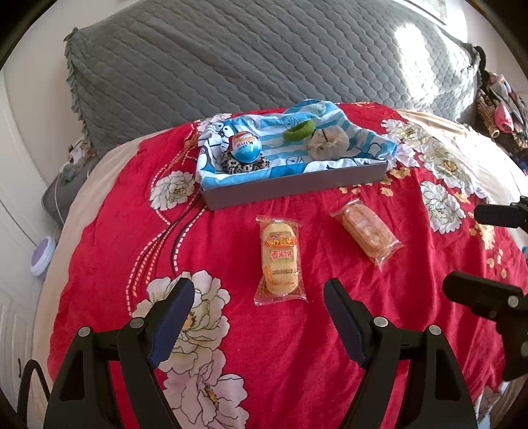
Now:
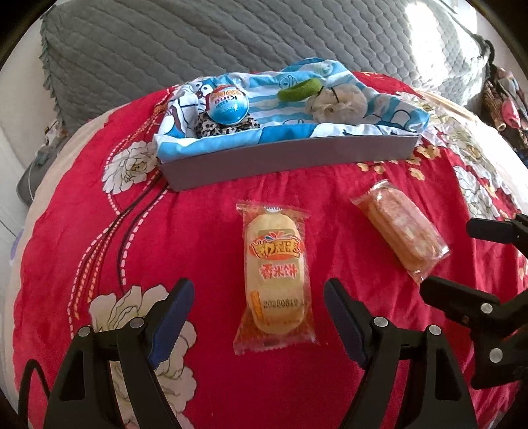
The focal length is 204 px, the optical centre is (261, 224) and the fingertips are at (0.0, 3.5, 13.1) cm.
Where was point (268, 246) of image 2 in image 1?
[275, 241]
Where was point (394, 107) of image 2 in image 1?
[370, 141]
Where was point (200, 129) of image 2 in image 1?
[226, 165]
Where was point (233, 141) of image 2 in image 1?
[253, 177]
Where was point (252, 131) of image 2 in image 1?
[265, 170]
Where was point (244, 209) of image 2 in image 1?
[260, 220]
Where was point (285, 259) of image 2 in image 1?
[285, 248]
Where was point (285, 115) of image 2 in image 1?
[288, 152]
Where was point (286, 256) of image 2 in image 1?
[286, 246]
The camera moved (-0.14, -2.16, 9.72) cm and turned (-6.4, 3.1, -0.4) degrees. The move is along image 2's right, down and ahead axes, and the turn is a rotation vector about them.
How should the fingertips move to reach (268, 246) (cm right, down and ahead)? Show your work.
In image 1: (275, 241)
Lens distortion: small
Without the rotation = (275, 241) rotated by (6.4, -3.1, 0.4) degrees = (264, 218)
Disparity in y = 218 − 246 = -28 px
Pixels from centre = 218 − 224 = -6 px
Depth = (focal length × move down − pixels from centre × move ahead) ÷ disparity = (204 × (-2.16) − (-6) × 9.72) ÷ (-28) = (-440.64 − (-58.32)) ÷ (-28) = -382.32 ÷ (-28) = 13.7 cm
Right of the camera = (x − centre x) × depth ÷ focal length = (268 − 261) × 13.7 ÷ 204 = 0.5 cm
Down from the camera = (y − centre y) × depth ÷ focal length = (246 − 224) × 13.7 ÷ 204 = 1.5 cm
Offset = (right, down, depth) − fingertips = (0.5, 1.5, 13.7) − (0.0, 3.5, 13.1) = (0.5, -2.0, 0.6) cm
Between the fingers? maybe
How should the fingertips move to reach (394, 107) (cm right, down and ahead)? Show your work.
In image 1: (370, 141)
Lens distortion: too large to triangulate
Depth ≈ 19.7 cm
Right of the camera ≈ 17.9 cm
Down from the camera ≈ -15.7 cm
Offset = (right, down, depth) − fingertips = (17.9, -15.7, 19.7) − (0.0, 3.5, 13.1) = (17.9, -19.2, 6.6) cm
Between the fingers? no
